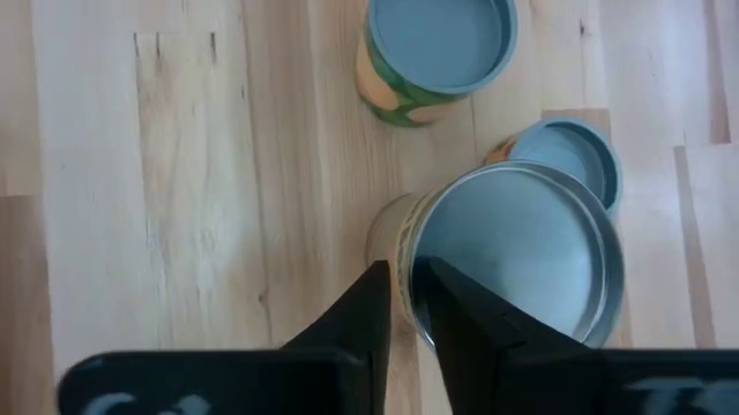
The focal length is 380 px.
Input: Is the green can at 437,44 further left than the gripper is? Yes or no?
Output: No
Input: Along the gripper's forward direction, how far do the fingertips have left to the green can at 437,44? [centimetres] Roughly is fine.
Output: Around 7 cm
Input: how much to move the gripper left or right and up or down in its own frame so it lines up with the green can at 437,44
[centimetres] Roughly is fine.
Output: 2 cm right and 7 cm up
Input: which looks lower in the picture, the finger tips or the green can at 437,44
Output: The finger tips
